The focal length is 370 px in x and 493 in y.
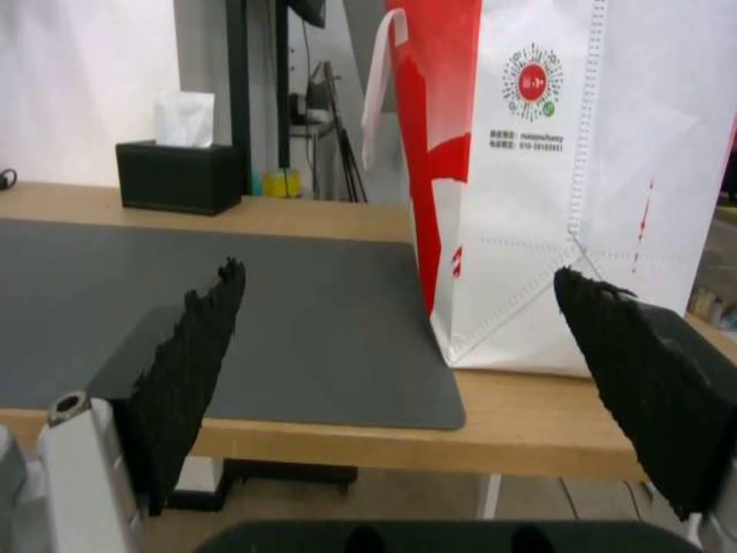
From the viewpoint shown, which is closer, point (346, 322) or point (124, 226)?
point (346, 322)

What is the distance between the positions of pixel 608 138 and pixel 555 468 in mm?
207

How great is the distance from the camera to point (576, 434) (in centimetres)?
30.8

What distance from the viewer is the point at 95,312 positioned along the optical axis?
1.358ft

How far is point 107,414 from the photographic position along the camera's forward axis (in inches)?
2.70

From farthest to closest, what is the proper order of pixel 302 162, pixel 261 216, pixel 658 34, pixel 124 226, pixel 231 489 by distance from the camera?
pixel 302 162
pixel 231 489
pixel 261 216
pixel 124 226
pixel 658 34

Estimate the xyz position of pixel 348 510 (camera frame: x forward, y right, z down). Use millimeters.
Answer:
(1188, -61, 558)

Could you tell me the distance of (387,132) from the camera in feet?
9.853

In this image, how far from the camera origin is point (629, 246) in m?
0.314

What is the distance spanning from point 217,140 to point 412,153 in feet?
2.792

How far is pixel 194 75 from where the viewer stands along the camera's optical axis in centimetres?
91.7

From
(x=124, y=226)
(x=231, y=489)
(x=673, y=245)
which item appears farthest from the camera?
(x=231, y=489)

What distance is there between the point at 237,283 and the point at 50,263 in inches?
22.11

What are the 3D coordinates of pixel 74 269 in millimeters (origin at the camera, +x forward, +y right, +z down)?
(498, -397, -8)

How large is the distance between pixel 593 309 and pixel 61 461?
4.92 inches

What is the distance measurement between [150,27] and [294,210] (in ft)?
1.484

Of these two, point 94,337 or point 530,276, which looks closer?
point 530,276

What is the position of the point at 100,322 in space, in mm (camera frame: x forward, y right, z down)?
(397, -288, 36)

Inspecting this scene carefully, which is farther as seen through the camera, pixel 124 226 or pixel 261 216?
pixel 261 216

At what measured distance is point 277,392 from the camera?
32.7 centimetres

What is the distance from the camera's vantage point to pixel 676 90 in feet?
0.927

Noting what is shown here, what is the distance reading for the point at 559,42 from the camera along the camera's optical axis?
0.966 ft

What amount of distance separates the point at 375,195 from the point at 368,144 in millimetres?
2761
